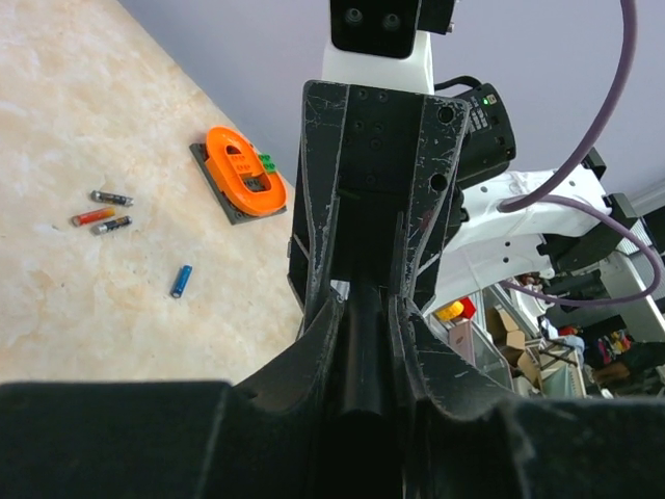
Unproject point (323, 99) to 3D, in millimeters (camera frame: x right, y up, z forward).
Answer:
(-4, 70, 211)

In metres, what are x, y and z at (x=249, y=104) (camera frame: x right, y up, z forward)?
(-0.143, 0.255, 0.803)

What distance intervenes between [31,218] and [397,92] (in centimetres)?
38.3

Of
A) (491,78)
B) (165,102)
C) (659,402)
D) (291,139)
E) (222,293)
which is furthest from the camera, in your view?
(291,139)

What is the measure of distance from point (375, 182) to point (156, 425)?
200 mm

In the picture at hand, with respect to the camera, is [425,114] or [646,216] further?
[646,216]

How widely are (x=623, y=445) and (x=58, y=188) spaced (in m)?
0.535

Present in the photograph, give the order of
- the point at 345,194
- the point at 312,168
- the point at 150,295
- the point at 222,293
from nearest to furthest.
the point at 312,168
the point at 345,194
the point at 150,295
the point at 222,293

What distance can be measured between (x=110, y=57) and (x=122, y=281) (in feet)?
1.071

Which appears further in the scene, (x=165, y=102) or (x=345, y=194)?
(x=165, y=102)

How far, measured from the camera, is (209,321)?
53.8cm

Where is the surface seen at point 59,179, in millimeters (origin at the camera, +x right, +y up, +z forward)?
(-275, 71, 477)

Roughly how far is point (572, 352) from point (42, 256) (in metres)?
3.551

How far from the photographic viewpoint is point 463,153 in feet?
0.941

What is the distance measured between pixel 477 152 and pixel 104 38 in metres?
0.565

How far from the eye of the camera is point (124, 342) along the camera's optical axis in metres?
0.449

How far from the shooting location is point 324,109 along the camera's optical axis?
21.0 cm

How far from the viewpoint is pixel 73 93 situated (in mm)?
541

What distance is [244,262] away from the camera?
630 millimetres

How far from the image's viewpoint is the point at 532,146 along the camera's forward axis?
2.502ft

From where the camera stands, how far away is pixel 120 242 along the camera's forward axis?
49.6cm

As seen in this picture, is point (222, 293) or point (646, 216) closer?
point (222, 293)

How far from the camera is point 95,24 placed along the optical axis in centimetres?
62.2
